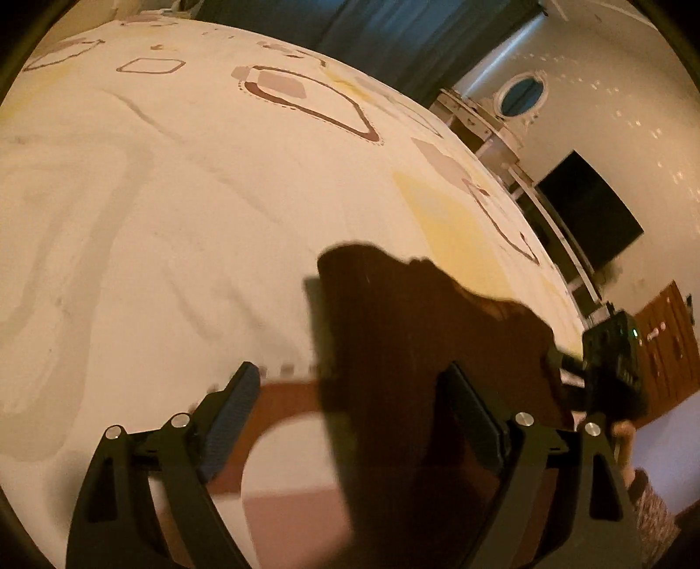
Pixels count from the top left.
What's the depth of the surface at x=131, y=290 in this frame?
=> 9 centimeters
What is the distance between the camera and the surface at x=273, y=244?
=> 15 centimeters
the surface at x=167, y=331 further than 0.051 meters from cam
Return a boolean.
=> True
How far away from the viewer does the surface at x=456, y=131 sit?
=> 207 centimeters
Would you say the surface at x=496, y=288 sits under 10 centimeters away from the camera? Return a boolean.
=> False
